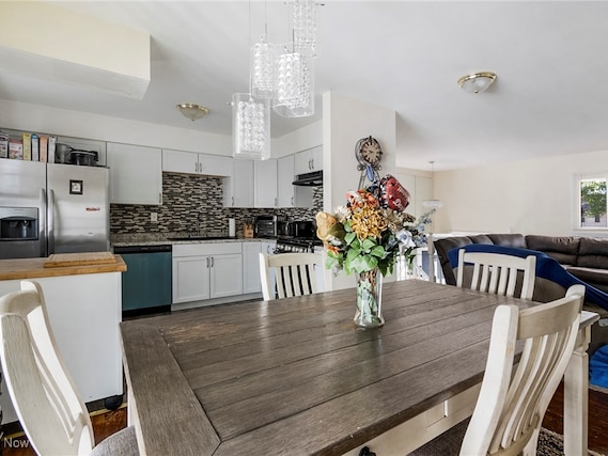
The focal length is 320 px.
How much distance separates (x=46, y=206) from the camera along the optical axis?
10.1ft

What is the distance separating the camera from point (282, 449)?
0.59 metres

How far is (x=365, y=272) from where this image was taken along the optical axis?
48.4 inches

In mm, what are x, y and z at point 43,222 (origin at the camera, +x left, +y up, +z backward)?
(2451, 51, -3067)

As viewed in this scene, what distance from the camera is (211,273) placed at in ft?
13.7

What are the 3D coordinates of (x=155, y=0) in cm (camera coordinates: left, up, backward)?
(81, 125, -177)

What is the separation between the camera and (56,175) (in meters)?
3.13

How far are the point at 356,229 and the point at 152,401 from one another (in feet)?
2.59

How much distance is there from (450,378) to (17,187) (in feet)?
12.3

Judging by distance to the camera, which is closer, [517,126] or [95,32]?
[95,32]

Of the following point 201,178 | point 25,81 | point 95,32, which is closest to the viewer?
point 95,32

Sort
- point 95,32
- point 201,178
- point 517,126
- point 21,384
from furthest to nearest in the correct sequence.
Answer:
point 201,178
point 517,126
point 95,32
point 21,384

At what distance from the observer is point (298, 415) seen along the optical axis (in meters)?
0.69

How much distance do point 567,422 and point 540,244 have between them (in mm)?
4854

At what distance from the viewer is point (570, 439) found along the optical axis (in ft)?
4.34

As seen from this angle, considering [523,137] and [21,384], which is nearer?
[21,384]

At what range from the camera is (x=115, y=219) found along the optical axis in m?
4.10

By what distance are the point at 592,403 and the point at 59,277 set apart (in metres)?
3.28

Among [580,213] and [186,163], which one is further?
[580,213]

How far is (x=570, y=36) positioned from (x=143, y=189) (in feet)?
14.2

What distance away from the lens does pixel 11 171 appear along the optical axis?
295 cm

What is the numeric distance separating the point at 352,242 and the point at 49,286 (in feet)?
5.50

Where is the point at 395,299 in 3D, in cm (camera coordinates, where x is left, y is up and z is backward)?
(-48, -37, -164)
